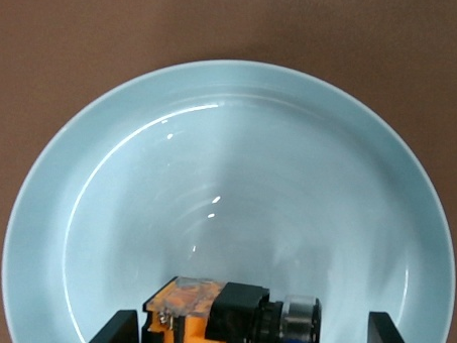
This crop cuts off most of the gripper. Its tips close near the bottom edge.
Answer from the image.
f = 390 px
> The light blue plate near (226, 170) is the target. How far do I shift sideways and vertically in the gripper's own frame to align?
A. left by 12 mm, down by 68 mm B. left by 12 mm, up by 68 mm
B.
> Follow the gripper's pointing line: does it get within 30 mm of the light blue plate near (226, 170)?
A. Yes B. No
B.
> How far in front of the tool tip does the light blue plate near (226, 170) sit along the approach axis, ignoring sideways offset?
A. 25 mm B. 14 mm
B.
